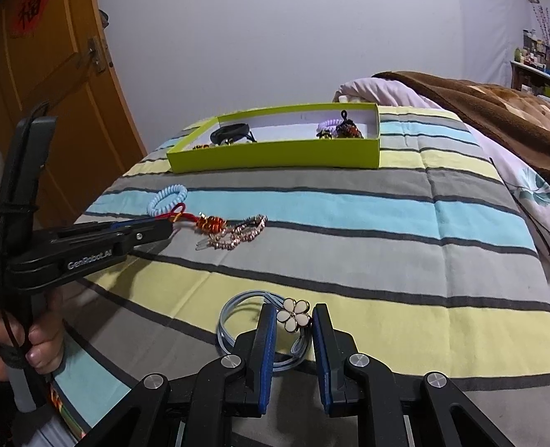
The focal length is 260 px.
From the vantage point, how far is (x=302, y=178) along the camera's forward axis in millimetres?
256

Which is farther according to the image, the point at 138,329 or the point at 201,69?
the point at 201,69

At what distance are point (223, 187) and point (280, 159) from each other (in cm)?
6.9

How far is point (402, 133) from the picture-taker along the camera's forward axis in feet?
0.995

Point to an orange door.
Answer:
(58, 94)

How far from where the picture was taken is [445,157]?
0.235 metres

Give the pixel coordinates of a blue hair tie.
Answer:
[232, 314]

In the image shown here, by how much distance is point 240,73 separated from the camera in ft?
3.810

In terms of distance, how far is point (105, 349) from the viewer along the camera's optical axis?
0.465 ft

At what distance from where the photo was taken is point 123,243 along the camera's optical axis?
14.7 centimetres

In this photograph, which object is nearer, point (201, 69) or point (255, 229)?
point (255, 229)

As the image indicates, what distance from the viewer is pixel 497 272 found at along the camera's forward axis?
12.2 cm

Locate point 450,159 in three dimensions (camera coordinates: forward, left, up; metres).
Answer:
(0.230, -0.194, 0.077)

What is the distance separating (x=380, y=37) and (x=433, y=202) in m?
1.433

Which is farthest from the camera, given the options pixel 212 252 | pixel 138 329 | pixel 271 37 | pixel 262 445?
pixel 271 37

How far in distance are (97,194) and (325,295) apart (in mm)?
1398

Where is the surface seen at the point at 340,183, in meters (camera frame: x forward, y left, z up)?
(0.235, -0.062, 0.039)

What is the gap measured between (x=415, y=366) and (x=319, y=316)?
61 millimetres

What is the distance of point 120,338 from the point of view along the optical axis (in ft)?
0.488
